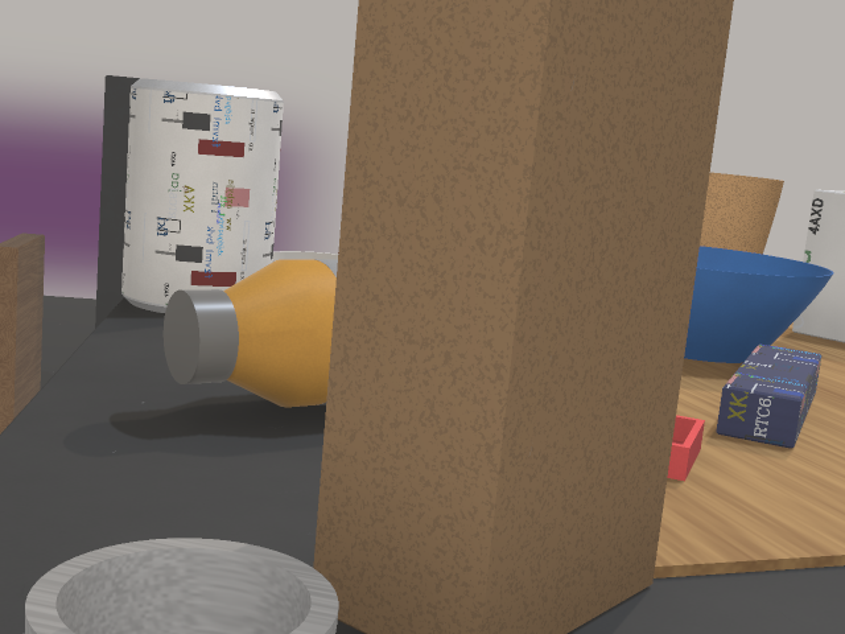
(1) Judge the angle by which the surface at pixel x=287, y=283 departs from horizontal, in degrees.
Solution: Approximately 39 degrees.
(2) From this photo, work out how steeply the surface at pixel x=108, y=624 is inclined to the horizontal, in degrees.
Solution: Approximately 75 degrees.
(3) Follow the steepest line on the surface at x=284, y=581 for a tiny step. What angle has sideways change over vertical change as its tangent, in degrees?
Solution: Approximately 2 degrees.
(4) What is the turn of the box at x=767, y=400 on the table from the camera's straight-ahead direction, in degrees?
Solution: Approximately 23 degrees.
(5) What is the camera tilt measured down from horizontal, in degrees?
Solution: Approximately 10 degrees.
